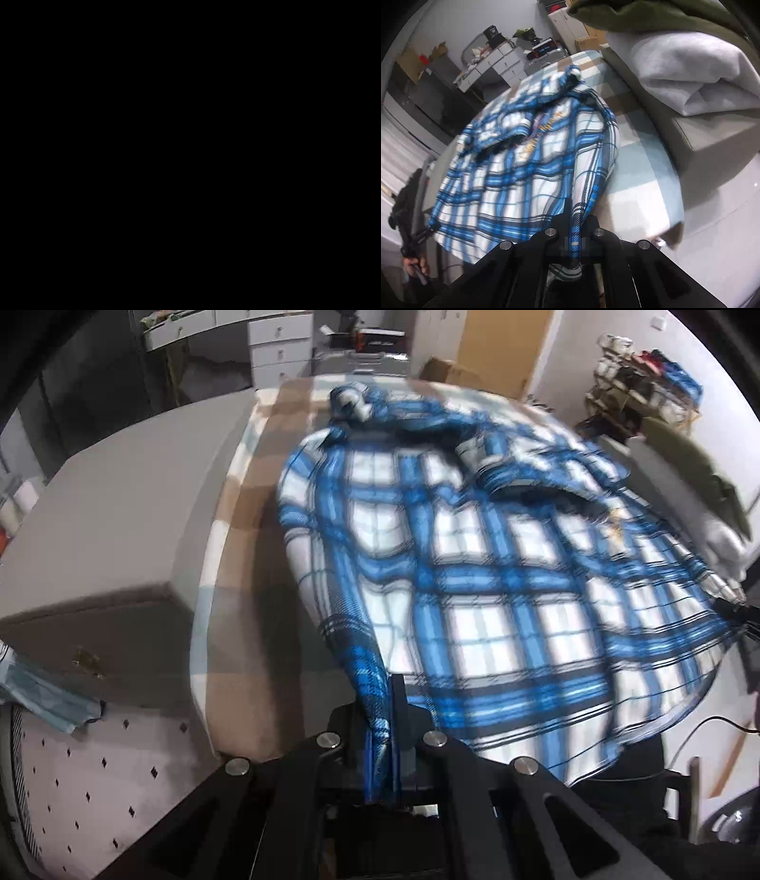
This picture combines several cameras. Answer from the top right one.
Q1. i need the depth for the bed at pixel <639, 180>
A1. about 7.2 inches

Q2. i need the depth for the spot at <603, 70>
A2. about 13.5 inches

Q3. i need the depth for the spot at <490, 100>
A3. about 65.8 inches

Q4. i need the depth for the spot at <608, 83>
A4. about 11.9 inches

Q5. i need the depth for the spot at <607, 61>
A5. about 14.3 inches

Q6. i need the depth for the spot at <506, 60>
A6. about 49.4 inches

